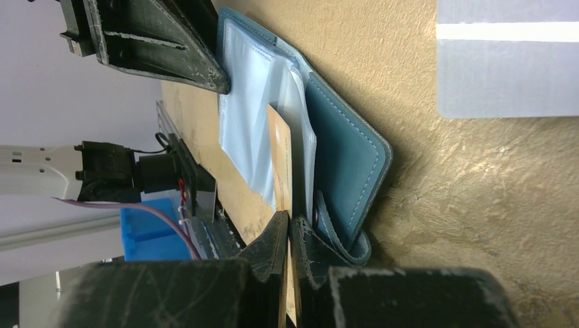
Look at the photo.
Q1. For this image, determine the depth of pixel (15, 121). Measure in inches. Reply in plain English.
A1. In camera coordinates, pixel (15, 121) has a depth of 23.7 inches.

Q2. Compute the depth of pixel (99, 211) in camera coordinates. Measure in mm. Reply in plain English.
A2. Seen from the camera, pixel (99, 211) lies at a depth of 737 millimeters.

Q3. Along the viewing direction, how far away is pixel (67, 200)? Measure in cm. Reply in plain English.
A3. The depth of pixel (67, 200) is 41.4 centimeters.

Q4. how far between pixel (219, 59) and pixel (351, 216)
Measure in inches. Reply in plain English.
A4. The segment joining pixel (219, 59) and pixel (351, 216) has a length of 5.6 inches.

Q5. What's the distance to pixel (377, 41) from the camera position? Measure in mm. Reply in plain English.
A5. Pixel (377, 41) lies at roughly 104 millimeters from the camera.

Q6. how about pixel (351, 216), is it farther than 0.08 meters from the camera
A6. yes

